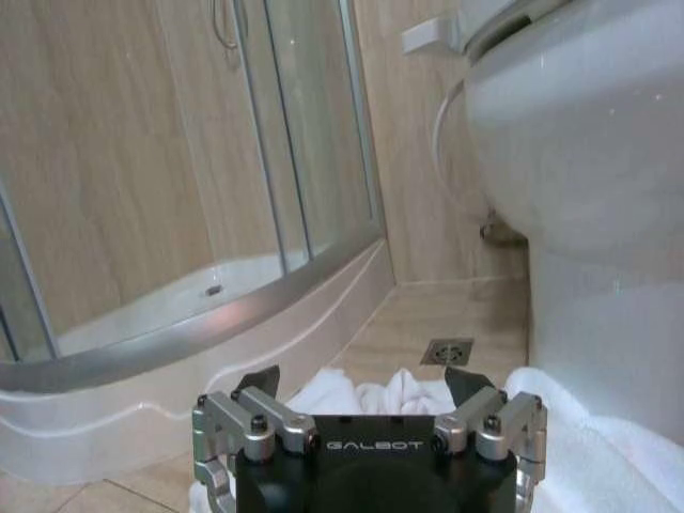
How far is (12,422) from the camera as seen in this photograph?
800 millimetres

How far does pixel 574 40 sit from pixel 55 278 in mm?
1383

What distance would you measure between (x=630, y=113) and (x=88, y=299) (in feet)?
4.735

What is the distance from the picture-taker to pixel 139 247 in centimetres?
133.9

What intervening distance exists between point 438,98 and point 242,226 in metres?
0.890

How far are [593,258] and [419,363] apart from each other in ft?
1.394

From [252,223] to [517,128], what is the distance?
1219mm

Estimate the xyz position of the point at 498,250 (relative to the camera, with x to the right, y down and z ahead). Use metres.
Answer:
(0.448, -0.018, 1.028)

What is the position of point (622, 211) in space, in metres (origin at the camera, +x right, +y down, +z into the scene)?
(0.286, -0.037, 0.360)

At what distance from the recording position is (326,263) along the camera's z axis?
0.917 m

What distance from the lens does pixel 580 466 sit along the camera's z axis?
0.411 meters

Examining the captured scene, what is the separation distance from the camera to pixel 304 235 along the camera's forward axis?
0.867 meters

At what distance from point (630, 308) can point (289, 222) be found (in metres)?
0.659

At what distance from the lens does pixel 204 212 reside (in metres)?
1.577

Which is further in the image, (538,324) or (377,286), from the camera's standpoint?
(377,286)

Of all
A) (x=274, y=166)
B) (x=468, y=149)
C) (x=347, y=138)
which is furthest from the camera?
(x=347, y=138)

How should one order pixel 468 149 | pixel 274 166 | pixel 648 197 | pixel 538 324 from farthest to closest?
pixel 468 149 > pixel 274 166 > pixel 538 324 > pixel 648 197

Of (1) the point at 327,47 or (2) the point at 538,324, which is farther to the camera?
(1) the point at 327,47

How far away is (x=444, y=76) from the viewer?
1.001 meters

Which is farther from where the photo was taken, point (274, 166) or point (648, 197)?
point (274, 166)

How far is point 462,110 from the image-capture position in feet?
3.257

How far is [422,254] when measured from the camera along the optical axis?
1.139 meters

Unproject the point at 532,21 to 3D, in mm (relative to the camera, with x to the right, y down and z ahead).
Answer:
(181, -174, 339)
